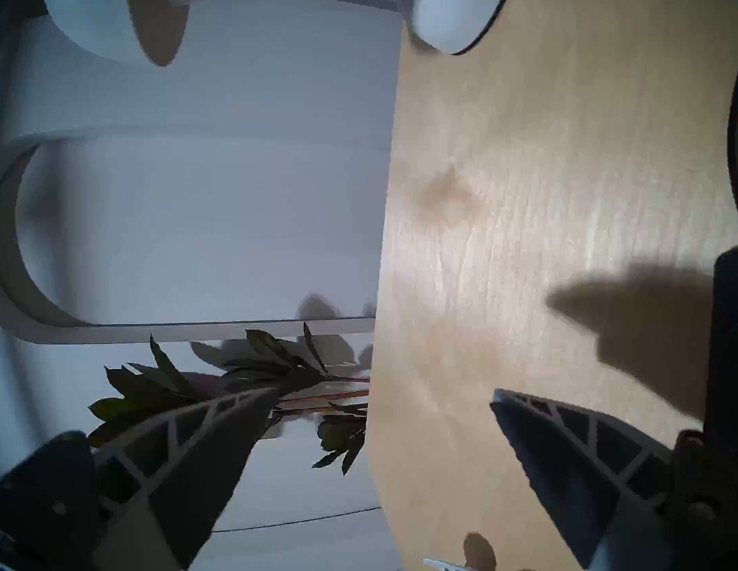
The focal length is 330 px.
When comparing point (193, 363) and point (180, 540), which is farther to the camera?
point (193, 363)

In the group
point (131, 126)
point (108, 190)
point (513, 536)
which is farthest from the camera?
point (108, 190)

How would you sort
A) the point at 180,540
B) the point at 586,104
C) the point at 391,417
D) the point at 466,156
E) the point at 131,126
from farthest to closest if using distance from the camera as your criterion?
the point at 131,126
the point at 391,417
the point at 466,156
the point at 586,104
the point at 180,540

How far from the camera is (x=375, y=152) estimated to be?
1.491 meters

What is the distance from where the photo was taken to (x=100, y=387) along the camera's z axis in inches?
48.11

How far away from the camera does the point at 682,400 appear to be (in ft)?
0.321

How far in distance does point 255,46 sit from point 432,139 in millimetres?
1219

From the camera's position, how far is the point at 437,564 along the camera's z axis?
208 millimetres

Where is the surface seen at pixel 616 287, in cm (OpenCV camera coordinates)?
(10.6, 0.0, 12.8)

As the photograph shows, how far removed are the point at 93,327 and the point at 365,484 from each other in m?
1.662

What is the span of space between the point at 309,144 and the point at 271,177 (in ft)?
0.694

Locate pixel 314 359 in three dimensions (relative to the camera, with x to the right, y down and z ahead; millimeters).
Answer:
(-239, 320, 1432)

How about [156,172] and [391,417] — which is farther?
[156,172]

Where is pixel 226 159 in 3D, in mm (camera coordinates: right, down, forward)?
(-586, -519, 1347)

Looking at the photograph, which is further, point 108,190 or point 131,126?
point 108,190

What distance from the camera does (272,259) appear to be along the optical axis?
1.482 m

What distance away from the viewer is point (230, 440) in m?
0.085

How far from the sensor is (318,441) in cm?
165.8

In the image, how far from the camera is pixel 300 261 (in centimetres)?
151.6

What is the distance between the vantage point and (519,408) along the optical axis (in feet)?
0.293

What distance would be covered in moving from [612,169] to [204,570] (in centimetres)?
253.8

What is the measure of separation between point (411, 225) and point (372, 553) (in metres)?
2.391

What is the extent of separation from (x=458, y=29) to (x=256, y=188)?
1322 mm
